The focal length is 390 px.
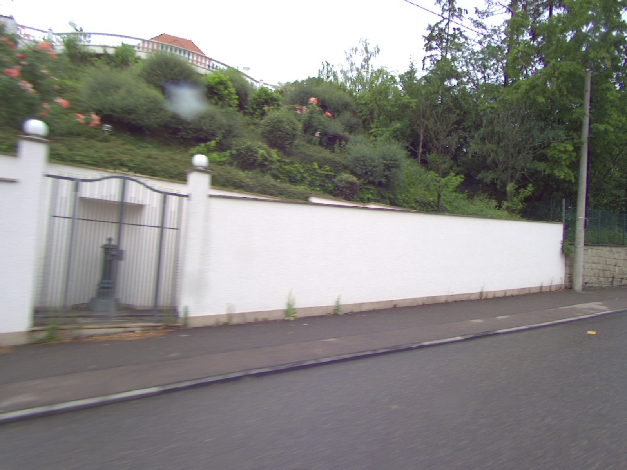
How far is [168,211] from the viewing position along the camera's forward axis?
822 cm

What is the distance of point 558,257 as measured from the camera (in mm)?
14010

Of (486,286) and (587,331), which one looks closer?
(587,331)

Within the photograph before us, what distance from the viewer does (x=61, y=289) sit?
23.6 ft

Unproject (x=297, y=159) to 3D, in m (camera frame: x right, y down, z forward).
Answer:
(-0.55, -2.40, 12.79)

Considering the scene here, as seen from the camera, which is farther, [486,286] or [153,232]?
[486,286]

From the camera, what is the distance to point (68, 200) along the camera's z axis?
285 inches

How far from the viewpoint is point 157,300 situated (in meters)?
8.04

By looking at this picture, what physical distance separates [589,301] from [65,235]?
12299 mm

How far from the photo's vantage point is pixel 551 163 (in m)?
13.7

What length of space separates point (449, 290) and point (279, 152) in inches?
258

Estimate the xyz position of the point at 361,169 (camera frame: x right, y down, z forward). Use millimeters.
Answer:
(1692, -2215, 13665)

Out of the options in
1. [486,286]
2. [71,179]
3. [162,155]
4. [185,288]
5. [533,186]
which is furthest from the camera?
[533,186]

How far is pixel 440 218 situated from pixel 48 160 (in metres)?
9.09

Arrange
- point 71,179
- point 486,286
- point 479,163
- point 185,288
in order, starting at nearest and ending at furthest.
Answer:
point 185,288 → point 71,179 → point 486,286 → point 479,163

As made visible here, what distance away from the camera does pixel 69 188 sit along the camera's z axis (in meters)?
5.90

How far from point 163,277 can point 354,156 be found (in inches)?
311

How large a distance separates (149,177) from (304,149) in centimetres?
621

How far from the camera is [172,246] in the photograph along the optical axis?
6773mm

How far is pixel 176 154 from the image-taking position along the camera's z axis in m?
8.89

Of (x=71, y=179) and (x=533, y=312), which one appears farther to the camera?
(x=533, y=312)

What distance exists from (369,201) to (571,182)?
9.04 m

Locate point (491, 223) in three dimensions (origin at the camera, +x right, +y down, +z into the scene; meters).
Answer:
(5.37, -0.32, 11.80)
